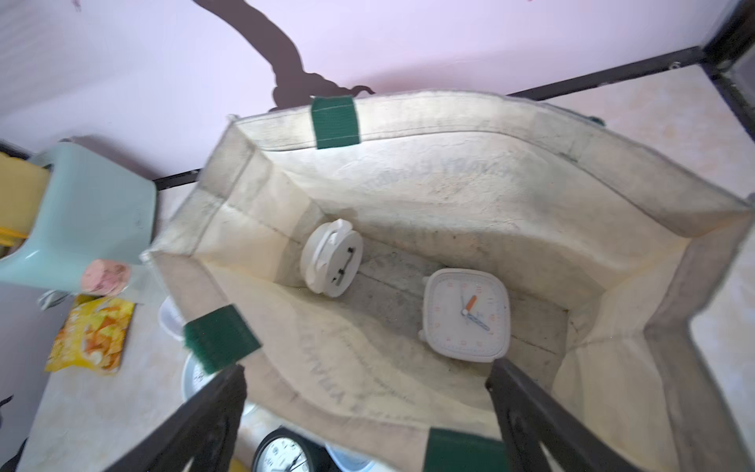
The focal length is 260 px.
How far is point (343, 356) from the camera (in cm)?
22.6
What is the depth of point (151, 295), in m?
0.449
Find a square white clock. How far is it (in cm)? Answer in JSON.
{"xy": [468, 314], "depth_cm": 29.9}
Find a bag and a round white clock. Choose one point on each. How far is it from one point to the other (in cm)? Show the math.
Bag: at (450, 123), depth ≈ 19.9 cm
Round white clock: at (332, 259), depth ≈ 32.0 cm
Offset across the image ≈ 15.1 cm
Depth offset = 32.0 − 19.9 = 12.1 cm
Straight-line distance = √(offset across the image² + depth offset²) = √(15.1² + 12.1²) = 19.3 cm
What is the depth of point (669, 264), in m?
0.140
